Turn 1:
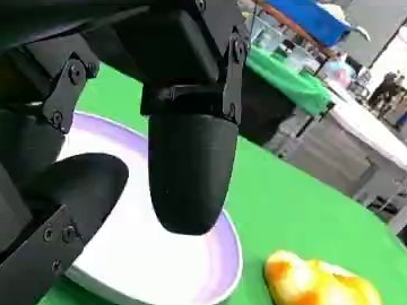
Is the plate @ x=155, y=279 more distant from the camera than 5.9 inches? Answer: Yep.
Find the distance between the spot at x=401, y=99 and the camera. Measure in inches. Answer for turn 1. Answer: 201.8 inches, roughly.
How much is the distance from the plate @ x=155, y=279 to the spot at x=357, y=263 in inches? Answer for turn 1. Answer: roughly 13.8 inches
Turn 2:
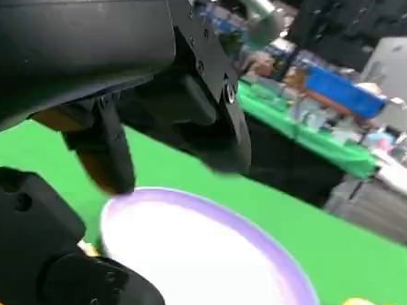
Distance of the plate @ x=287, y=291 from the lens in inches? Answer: The camera is 12.7 inches from the plate @ x=287, y=291.
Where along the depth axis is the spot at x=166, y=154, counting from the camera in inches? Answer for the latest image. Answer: Maybe 22.4 inches.
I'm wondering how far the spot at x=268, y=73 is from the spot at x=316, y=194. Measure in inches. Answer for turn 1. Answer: ~18.0 inches
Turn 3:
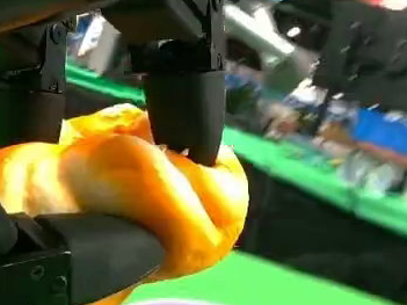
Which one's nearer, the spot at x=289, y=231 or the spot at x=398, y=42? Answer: the spot at x=289, y=231
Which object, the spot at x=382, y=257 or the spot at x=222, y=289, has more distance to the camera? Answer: It's the spot at x=382, y=257.
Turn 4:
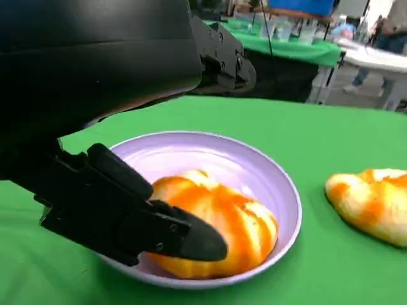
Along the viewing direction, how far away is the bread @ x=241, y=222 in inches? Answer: The bread @ x=241, y=222 sits about 6.6 inches away.
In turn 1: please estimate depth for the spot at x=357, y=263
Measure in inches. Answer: Its depth is about 22.4 inches.
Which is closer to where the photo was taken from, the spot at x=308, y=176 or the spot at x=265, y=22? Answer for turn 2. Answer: Pretty sure it's the spot at x=308, y=176.
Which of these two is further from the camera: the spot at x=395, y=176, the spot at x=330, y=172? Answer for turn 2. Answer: The spot at x=395, y=176, I'd say.
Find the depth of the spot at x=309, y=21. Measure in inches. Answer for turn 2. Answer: About 94.6 inches from the camera.
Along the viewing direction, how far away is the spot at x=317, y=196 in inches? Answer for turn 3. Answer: Roughly 38.2 inches.
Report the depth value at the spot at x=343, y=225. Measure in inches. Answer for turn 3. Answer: Its depth is about 38.5 inches.
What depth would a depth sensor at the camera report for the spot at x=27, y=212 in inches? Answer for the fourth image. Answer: Around 8.4 inches.
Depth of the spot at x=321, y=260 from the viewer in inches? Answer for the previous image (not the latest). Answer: Its depth is about 38.7 inches.
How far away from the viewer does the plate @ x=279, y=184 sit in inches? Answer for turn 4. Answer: Its depth is about 9.8 inches.
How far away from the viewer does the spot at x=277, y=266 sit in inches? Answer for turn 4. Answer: Close to 7.5 inches.
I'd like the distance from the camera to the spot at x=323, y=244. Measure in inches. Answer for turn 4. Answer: I'd estimate 8.5 inches.
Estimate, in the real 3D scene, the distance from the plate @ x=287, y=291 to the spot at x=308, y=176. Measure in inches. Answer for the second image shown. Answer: They're about 31.4 inches apart.
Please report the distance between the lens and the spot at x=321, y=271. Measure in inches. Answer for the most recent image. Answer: Roughly 7.6 inches from the viewpoint.
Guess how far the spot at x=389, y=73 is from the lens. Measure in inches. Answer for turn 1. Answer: Depth: 200.8 inches.
